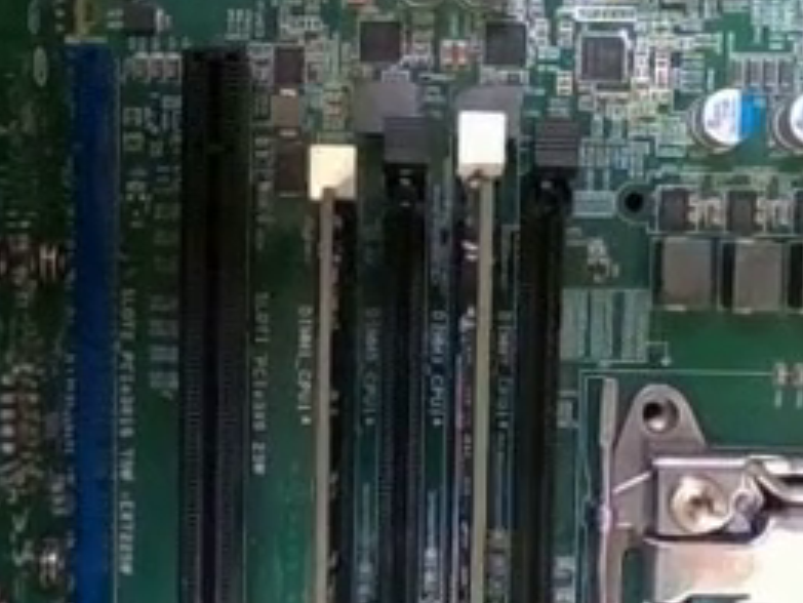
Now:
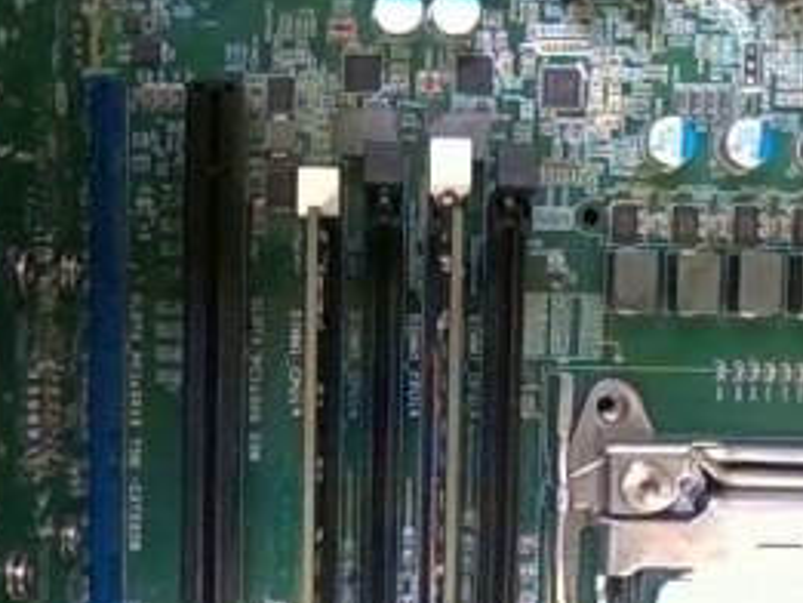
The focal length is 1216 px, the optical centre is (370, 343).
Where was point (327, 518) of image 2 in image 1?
[341, 539]
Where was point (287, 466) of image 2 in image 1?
[296, 480]
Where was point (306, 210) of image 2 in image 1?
[319, 193]
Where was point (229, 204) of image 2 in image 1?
[231, 187]
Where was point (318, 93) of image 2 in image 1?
[330, 65]
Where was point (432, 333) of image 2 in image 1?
[457, 332]
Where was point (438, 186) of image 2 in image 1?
[466, 166]
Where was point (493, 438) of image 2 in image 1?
[526, 449]
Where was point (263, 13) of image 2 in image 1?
out of view
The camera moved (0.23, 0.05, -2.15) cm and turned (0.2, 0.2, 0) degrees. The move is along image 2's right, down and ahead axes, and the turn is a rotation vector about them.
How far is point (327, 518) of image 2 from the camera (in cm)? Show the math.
Same point in image 1: (341, 539)
Lens distortion: small
Without the rotation = (341, 539) rotated by (-0.2, -0.2, 0) degrees = (337, 543)
Shift in y = 543 - 518 = 25 px
Pixels from centre = 543 - 343 = 200 px
Depth = (focal length * move down - pixels from centre * move ahead) / shift = (1216 * 0.05 - 200 * (-2.15)) / 25 = (60.8 - (-430)) / 25 = 490.8 / 25 = 19.6 cm
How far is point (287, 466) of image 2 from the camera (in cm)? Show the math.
Same point in image 1: (296, 480)
Lens distortion: small
Without the rotation = (296, 480) rotated by (-0.2, -0.2, 0) degrees = (292, 484)
Shift in y = 484 - 466 = 18 px
Pixels from centre = 484 - 343 = 141 px
Depth = (focal length * move down - pixels from centre * move ahead) / shift = (1216 * 0.05 - 141 * (-2.15)) / 18 = (60.8 - (-303.15)) / 18 = 363.95 / 18 = 20.2 cm
